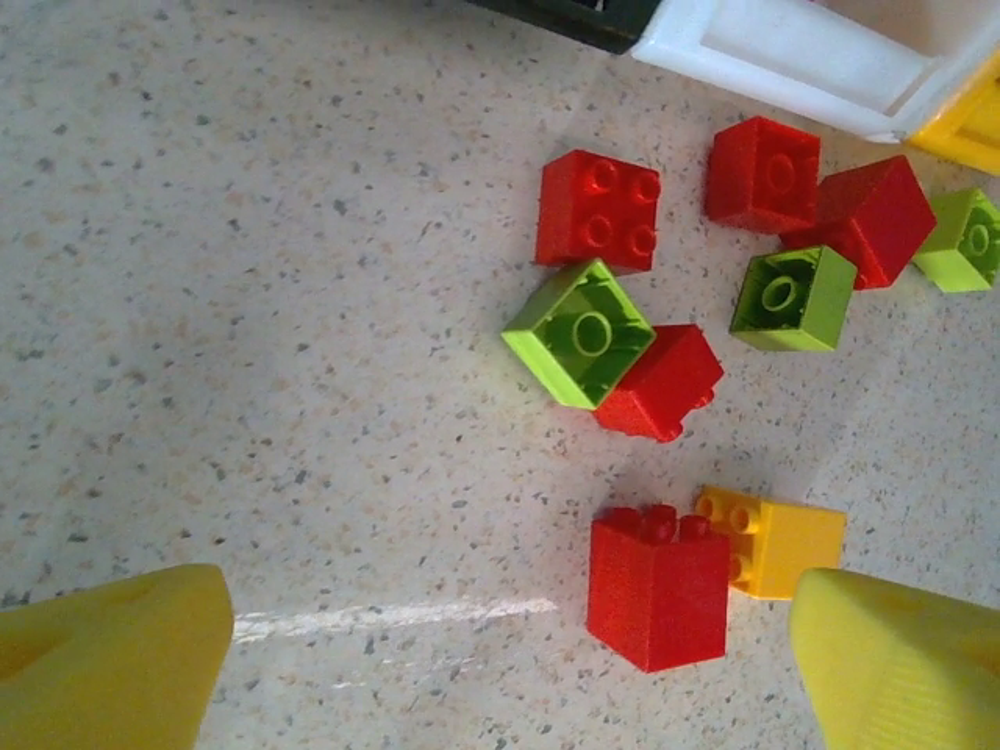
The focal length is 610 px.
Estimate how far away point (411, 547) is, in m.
0.18
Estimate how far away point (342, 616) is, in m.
0.17
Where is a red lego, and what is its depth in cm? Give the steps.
Pixel: (658, 600)
Edges: (590, 586), (727, 592)
Span in pixels = √((727 − 590)² + (592 − 586)²) = 137 px
Real span ≈ 4.3 cm
Distance from the camera = focal length × real span ÷ span in pixels = 610 × 4.3 ÷ 137 = 19.1 cm
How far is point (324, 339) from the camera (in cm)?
16.6
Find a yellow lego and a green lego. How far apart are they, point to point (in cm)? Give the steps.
Yellow lego: at (778, 539), depth ≈ 19.9 cm
Green lego: at (578, 335), depth ≈ 18.3 cm
Gap in the image plane ≈ 9.5 cm
Depth gap = 19.9 − 18.3 = 1.6 cm
Distance = √(gap in the image plane² + depth gap²) = √(9.5² + 1.6²) = 9.6 cm
